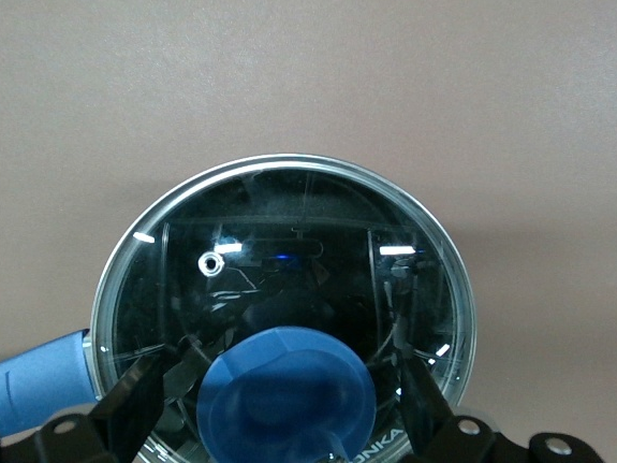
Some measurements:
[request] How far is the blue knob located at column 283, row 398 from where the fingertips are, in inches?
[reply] The gap is 1.0 inches.
